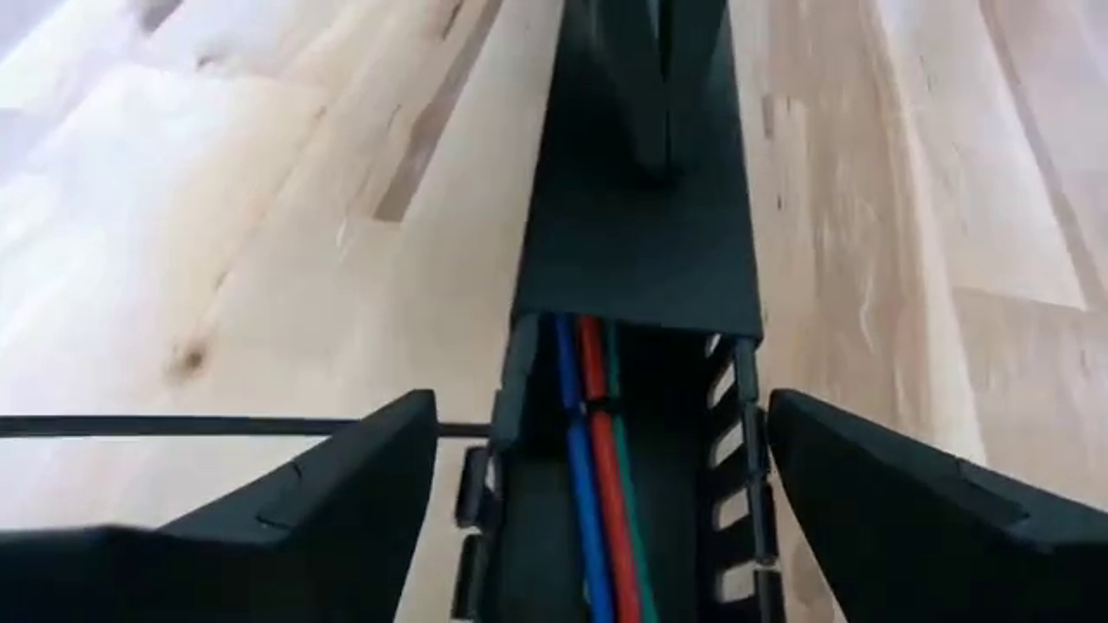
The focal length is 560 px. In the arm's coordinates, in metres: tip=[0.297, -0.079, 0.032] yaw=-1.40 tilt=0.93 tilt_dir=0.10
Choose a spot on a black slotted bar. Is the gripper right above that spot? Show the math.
Black slotted bar: pixel (639, 225)
Going straight down, the gripper lands at: (592, 458)
Offset right in the image ≈ 0.009 m
Offset up in the image ≈ 0.046 m
Image right, in the arm's axes = (cos(yaw), sin(yaw)) = (cos(-1.40), sin(-1.40)) = (0.170, -0.985)
Image up, in the arm's axes = (-sin(yaw), cos(yaw)) = (0.985, 0.170)
Move = offset right × image right + offset up × image up = 0.009 × (0.170, -0.985) + 0.046 × (0.985, 0.170) = (0.047, -0.001) m
Goal = tip + move = (0.297, -0.079) + (0.047, -0.001) = (0.344, -0.080) m
Distance to move = √(0.047² + (-0.001)²) = 0.047 m
Lined up (within 0.02 m)? 0.047 ≥ 0.02, so no
